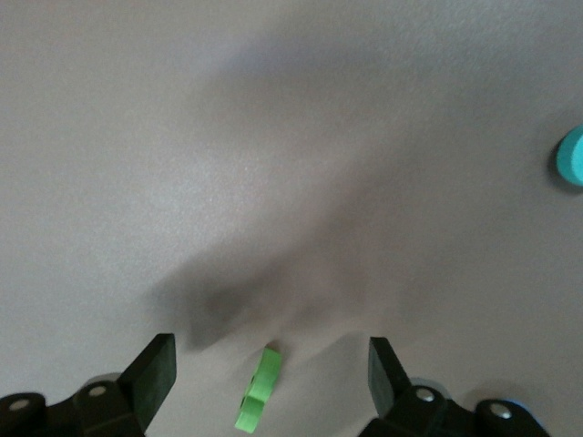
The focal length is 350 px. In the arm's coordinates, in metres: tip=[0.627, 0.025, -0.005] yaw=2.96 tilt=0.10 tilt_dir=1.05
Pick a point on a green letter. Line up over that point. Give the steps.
Green letter: at (260, 390)
Spot straight below the gripper: (272, 355)
Error right in the picture: about -0.003 m
Error up in the picture: about -0.005 m
Picture right, in the arm's axes = (cos(yaw), sin(yaw)) = (cos(2.96), sin(2.96)) = (-0.984, 0.181)
Picture up, in the arm's axes = (-sin(yaw), cos(yaw)) = (-0.181, -0.984)
Move = error right * picture right + error up * picture up = -0.003 * (-0.984, 0.181) + (-0.005) * (-0.181, -0.984) = (0.004, 0.004) m
Goal = tip + move = (0.627, 0.025) + (0.004, 0.004) = (0.631, 0.029) m
Length of the move = sqrt(0.004^2 + 0.004^2) = 0.006 m
Lined up before moving (within 0.02 m)? 0.006 < 0.02, so yes
